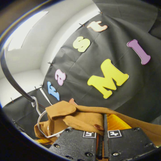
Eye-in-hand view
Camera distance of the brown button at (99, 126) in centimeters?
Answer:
7.3
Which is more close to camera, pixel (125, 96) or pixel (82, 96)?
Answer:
pixel (125, 96)
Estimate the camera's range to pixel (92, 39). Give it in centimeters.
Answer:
66.6
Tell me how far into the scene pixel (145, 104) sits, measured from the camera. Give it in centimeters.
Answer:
44.7
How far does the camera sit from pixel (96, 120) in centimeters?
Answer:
9.4
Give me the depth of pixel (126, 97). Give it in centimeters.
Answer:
52.9
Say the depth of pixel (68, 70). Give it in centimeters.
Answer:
82.6
